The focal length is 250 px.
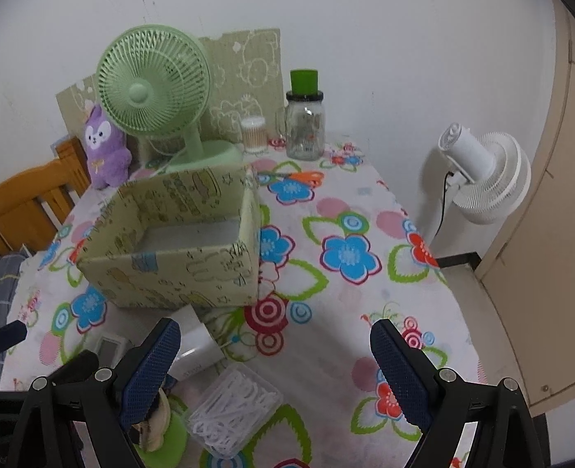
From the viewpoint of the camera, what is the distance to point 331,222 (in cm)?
37.4

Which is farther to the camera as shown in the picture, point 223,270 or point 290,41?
point 290,41

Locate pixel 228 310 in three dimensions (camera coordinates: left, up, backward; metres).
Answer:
(0.067, -0.087, -0.273)

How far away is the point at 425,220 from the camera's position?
2.918 feet

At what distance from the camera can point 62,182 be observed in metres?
0.524

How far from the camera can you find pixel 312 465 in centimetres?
15.2

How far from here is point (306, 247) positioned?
337 mm

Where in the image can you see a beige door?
(556, 238)

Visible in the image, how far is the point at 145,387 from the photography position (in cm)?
6.8

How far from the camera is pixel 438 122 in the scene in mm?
613

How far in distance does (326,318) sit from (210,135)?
0.525 metres

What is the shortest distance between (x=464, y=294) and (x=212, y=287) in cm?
132.2

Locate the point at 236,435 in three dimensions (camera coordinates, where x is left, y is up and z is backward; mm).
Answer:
(41, -170, -162)

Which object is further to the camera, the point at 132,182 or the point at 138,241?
the point at 138,241

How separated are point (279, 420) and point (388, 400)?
106 millimetres

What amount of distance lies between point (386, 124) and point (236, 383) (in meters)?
0.687

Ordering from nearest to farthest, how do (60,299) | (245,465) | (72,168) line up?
(245,465), (60,299), (72,168)

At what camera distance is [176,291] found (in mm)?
239
